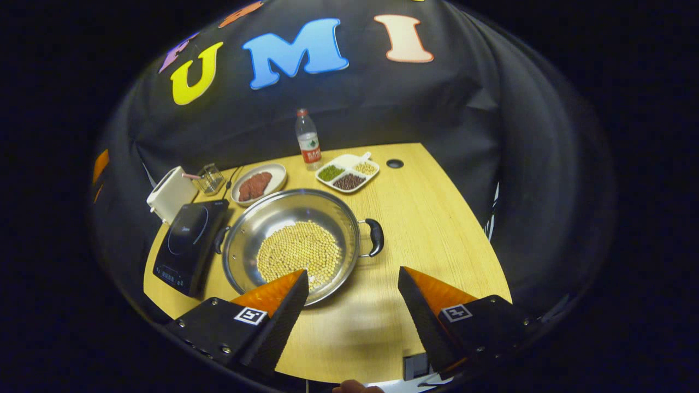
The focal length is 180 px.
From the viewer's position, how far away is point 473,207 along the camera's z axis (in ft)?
2.21

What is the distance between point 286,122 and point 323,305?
64.4 cm

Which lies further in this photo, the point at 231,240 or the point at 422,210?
the point at 422,210

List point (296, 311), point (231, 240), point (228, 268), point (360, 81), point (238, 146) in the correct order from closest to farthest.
1. point (296, 311)
2. point (228, 268)
3. point (231, 240)
4. point (360, 81)
5. point (238, 146)

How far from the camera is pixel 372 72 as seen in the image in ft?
1.39

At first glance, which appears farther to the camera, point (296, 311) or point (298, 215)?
point (298, 215)

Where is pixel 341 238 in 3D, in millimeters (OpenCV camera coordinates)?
(-17, 83, 329)

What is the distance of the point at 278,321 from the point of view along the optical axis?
0.216 ft

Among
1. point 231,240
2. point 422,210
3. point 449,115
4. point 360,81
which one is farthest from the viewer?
point 449,115

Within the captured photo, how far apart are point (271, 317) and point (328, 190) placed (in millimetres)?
427

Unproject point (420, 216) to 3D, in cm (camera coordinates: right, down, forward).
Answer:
(15.4, 3.9, 35.9)

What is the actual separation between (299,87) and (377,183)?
456 mm

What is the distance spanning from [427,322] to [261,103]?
729mm

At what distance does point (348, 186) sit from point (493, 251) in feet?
1.29

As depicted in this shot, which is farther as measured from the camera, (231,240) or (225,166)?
(225,166)

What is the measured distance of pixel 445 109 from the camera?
19.61 inches

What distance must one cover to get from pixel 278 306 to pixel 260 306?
0.01m

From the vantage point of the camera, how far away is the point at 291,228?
374 millimetres

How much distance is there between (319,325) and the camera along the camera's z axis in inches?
8.35

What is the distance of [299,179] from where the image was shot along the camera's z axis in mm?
539

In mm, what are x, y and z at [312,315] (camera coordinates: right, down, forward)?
(-62, 217, 227)

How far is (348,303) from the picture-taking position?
24.0cm

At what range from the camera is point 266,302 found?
0.08 metres
